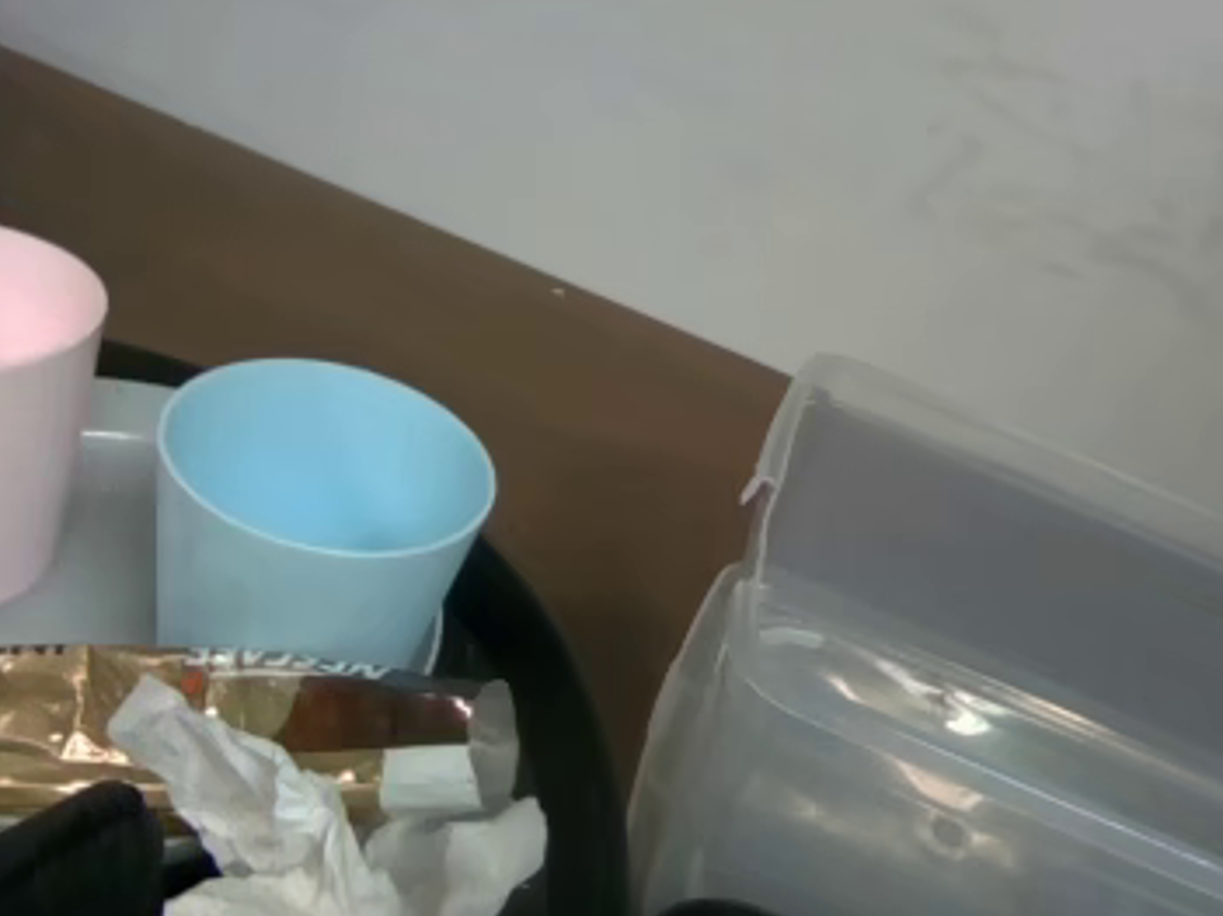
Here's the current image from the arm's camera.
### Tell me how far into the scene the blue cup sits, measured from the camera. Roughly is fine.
About 12 in.

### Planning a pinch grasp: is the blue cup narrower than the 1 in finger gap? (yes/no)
No.

